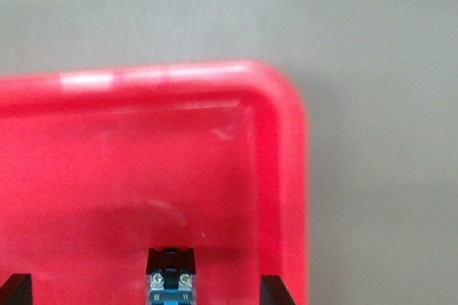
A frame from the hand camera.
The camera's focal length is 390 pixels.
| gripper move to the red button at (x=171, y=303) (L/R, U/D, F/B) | 1.0 centimetres to the right, 4.0 centimetres down and 5.7 centimetres forward. |
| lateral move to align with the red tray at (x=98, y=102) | 3.4 centimetres to the left. |
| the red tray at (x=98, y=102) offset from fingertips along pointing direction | 7.8 centimetres. |
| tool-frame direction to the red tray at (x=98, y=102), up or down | Up. |
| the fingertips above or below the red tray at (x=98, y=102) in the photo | Below. |
